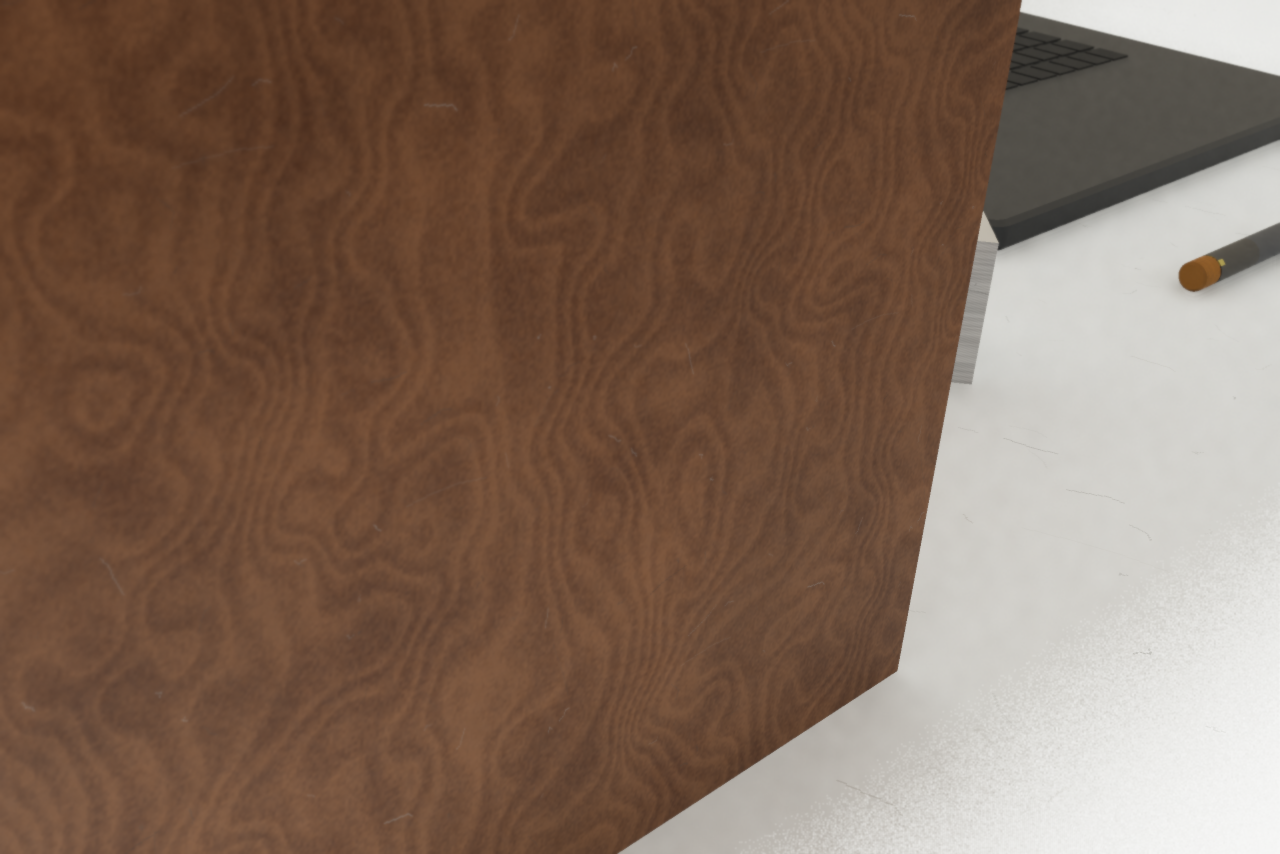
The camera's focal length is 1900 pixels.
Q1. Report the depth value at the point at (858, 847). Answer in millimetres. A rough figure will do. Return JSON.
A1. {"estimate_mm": 355}

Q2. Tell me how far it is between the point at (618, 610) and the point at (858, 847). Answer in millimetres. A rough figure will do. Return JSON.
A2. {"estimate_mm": 76}

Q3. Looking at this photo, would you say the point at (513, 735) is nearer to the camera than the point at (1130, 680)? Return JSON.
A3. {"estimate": true}

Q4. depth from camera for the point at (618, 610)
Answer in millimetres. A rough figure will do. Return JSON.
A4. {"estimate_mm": 318}

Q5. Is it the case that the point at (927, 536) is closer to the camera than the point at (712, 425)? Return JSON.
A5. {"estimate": false}

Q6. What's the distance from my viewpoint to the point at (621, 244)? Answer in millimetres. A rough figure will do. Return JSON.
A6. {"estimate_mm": 283}

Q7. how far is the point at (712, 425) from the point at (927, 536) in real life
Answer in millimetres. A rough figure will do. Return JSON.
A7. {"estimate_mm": 168}

